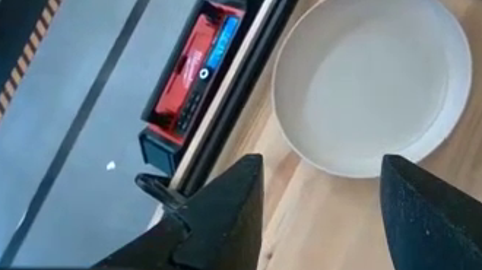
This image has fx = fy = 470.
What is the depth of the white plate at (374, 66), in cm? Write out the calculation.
True size: about 19.8 cm
Edges: (277, 112), (468, 44)
Size in pixels = sqrt((468 - 277)^2 + (112 - 44)^2) = 203 px
Distance = focal length * true size / size in pixels = 470 * 19.8 / 203 = 45.8 cm
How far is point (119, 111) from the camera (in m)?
1.914
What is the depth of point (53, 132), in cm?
207.0
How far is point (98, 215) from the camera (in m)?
1.804
